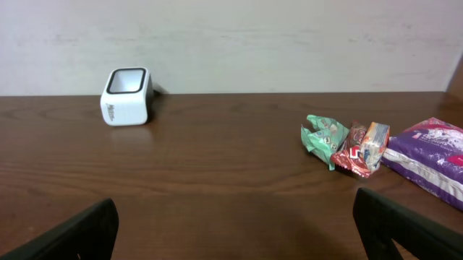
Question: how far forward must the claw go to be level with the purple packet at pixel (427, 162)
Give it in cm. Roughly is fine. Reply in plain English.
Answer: Depth-wise, along the approach, the purple packet at pixel (427, 162) lies in front of the fingers by 19 cm.

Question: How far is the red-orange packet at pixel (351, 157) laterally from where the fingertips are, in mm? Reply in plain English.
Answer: In the left-right direction, the red-orange packet at pixel (351, 157) is displaced from the claw by 167 mm right.

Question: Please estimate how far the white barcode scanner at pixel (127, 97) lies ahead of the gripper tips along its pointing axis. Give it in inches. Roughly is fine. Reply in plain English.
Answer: The white barcode scanner at pixel (127, 97) lies ahead of the gripper tips, along the gripper axis, by 14 in.

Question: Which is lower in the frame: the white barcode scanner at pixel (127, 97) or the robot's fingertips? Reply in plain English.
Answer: The robot's fingertips are lower in the frame.

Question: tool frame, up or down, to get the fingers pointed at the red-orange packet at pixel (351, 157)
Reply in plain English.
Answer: To aim directly at the red-orange packet at pixel (351, 157), the end effector must shift, in its own frame, down.

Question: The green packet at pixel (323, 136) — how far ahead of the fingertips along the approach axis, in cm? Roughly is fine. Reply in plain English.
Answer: Ignoring sideways offset, the green packet at pixel (323, 136) is ahead of the fingertips along the gripper's axis by 26 cm.

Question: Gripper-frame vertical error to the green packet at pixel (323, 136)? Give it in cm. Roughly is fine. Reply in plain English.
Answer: The up/down move of the end effector in its own frame that lines it up with the green packet at pixel (323, 136) is 9 cm down.

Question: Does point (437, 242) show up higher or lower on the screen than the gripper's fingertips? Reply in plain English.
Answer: Point (437, 242) is lower in the image.

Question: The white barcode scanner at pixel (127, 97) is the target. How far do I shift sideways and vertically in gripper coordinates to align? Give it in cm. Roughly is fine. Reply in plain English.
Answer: The sideways and vertical offset from the gripper's axis to the white barcode scanner at pixel (127, 97) is 20 cm left and 6 cm down.

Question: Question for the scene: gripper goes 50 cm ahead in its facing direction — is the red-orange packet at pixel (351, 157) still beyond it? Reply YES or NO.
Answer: NO

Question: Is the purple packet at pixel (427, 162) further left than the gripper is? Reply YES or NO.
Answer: NO

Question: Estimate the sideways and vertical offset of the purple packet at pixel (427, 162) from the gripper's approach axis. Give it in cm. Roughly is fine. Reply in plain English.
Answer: To line the gripper up with the purple packet at pixel (427, 162) in its own frame, it should move 26 cm right and 10 cm down.

